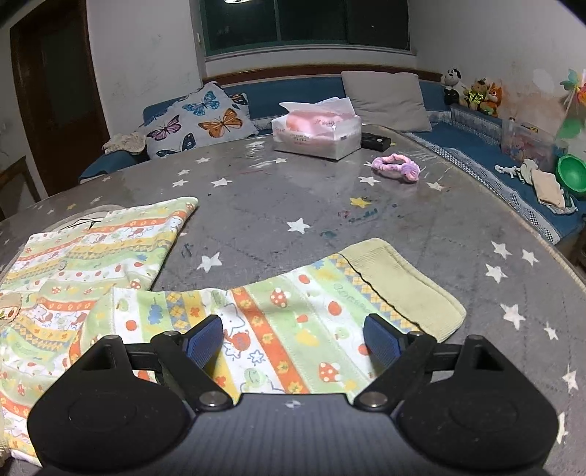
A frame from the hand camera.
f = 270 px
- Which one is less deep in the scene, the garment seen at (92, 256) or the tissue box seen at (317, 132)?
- The garment sits closer.
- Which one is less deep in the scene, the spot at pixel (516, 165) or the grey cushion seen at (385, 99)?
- The spot at pixel (516, 165) sits closer.
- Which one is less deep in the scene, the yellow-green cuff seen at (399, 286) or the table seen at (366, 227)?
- The yellow-green cuff sits closer.
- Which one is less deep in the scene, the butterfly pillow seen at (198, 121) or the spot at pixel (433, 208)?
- The spot at pixel (433, 208) sits closer.
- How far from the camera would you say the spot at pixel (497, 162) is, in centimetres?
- The camera is 113.1 centimetres from the spot at pixel (497, 162).
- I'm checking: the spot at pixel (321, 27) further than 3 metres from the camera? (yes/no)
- no
